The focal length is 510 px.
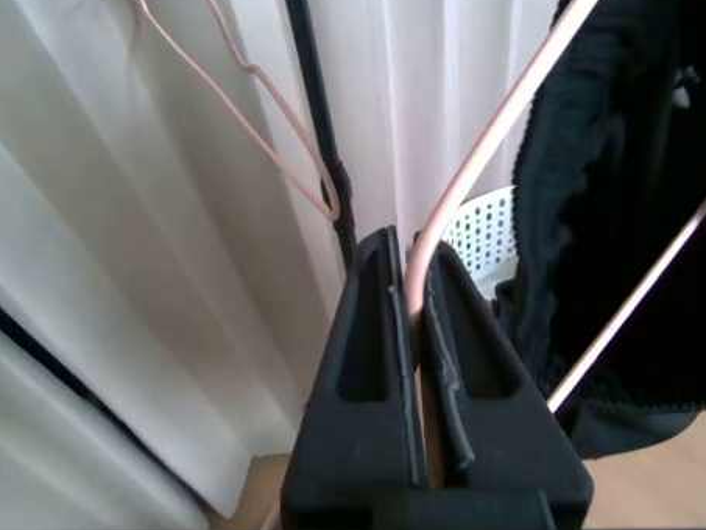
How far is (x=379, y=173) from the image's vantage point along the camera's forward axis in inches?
36.30

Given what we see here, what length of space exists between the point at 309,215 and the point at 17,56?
1.473 feet

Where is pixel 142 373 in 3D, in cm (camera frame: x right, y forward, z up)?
(-31.5, 77.0, -16.3)

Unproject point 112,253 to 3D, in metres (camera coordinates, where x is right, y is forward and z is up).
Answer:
(-0.305, 0.656, 0.015)

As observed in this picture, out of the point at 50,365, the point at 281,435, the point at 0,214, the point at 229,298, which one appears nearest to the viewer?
the point at 0,214

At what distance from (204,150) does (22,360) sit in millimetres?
340

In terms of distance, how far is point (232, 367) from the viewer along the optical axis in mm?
904

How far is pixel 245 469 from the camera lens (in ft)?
3.77

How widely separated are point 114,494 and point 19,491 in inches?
6.26

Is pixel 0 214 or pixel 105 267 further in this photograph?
pixel 105 267

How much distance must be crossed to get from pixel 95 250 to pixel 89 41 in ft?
0.82

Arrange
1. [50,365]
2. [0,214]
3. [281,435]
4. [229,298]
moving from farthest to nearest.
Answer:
1. [281,435]
2. [229,298]
3. [50,365]
4. [0,214]

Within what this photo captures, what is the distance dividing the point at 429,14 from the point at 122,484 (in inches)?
35.64

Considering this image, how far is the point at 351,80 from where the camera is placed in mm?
774

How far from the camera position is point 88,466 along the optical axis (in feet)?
2.55

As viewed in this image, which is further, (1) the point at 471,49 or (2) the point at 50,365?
(1) the point at 471,49

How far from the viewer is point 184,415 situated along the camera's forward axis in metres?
0.89

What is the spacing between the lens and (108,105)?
54.7 centimetres

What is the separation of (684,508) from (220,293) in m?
0.99

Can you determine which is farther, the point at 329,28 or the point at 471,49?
the point at 471,49

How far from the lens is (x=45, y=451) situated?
71.6cm

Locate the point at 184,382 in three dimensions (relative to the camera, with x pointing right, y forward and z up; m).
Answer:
(-0.288, 0.880, -0.202)

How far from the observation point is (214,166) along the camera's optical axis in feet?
2.32
